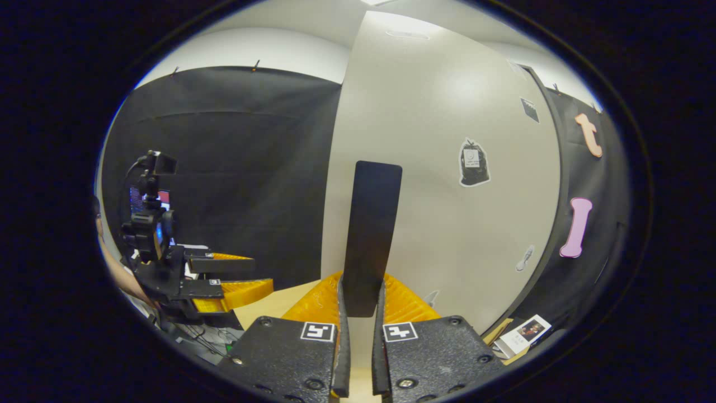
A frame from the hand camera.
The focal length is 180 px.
width of the door handle at x=371, y=235 in scene (cm) = 2.9
depth of the door handle at x=371, y=235 (cm) = 11.6
